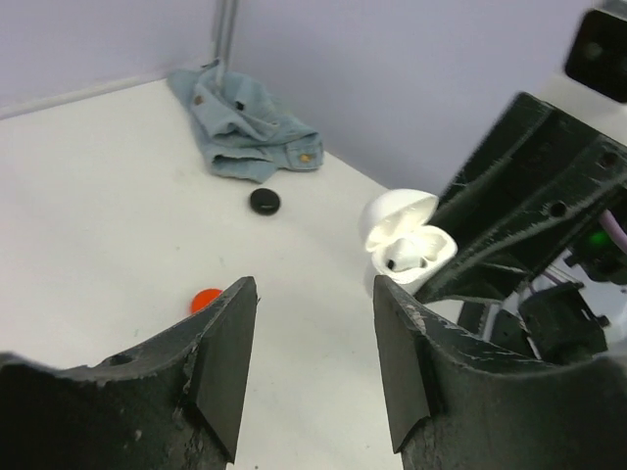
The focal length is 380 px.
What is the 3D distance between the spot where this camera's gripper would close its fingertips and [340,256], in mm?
425

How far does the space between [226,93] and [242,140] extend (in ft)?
0.285

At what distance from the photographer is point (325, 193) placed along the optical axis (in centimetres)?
66.9

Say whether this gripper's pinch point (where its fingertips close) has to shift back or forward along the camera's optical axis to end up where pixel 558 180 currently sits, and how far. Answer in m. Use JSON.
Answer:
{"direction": "forward", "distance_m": 0.037}

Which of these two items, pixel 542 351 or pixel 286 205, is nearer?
pixel 542 351

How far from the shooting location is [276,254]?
21.02 inches

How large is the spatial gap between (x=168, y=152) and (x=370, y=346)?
432mm

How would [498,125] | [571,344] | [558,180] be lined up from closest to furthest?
[558,180] → [498,125] → [571,344]

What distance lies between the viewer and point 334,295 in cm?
51.6

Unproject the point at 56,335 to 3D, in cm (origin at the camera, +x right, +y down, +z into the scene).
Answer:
(-25.7, 9.9, 36.9)

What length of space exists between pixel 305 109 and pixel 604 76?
2.241 ft

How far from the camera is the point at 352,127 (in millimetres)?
790

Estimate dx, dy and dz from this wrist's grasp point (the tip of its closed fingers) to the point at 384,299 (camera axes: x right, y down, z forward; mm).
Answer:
(24, 2, -25)

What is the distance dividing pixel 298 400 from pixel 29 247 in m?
0.343

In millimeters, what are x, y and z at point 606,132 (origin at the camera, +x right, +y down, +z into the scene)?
(148, -53, 195)

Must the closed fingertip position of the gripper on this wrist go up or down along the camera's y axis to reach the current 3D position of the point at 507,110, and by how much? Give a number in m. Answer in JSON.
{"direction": "up", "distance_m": 0.086}

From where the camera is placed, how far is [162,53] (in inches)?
28.84

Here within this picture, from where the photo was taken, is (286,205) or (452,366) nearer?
(452,366)

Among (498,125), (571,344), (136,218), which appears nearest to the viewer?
(498,125)

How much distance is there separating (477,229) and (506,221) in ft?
0.140

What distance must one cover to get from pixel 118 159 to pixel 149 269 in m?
0.213

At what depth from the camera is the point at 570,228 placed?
0.197 meters

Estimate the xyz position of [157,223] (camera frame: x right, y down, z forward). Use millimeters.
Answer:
(-215, -14, 505)

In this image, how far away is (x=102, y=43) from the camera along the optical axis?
0.616 meters

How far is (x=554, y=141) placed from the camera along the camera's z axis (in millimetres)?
202

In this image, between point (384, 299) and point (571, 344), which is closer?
point (384, 299)

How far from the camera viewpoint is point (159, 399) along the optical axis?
59 mm
